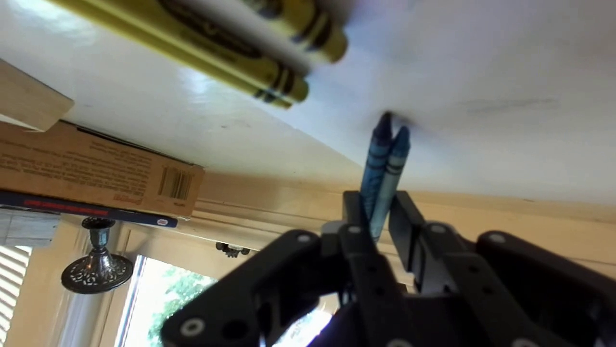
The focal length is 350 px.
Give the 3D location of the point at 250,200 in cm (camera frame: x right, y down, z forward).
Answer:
(-7.0, 2.9, 40.7)

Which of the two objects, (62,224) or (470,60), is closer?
(470,60)

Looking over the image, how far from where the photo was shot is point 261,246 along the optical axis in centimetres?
35.4

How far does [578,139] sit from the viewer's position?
0.386ft

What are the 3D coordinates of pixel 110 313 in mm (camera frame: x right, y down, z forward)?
(-316, 219, 560)

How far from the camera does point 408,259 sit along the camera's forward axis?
137 mm

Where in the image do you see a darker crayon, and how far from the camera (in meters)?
(373,169), 0.140 meters

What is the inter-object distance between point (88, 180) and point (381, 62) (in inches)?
9.97

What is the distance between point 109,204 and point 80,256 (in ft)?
1.170

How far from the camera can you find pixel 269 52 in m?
0.096

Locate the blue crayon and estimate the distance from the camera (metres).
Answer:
[391, 179], 0.144 metres

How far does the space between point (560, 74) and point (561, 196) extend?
0.492ft

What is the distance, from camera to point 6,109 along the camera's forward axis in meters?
0.148

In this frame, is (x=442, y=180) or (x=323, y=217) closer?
(x=442, y=180)

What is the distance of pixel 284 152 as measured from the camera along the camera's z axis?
22.3cm

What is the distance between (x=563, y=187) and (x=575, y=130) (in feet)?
0.284

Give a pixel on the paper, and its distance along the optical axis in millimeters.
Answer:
(506, 154), 147 millimeters

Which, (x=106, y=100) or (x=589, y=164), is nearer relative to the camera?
(x=589, y=164)

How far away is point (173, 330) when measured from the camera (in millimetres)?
79

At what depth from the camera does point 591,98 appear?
90mm
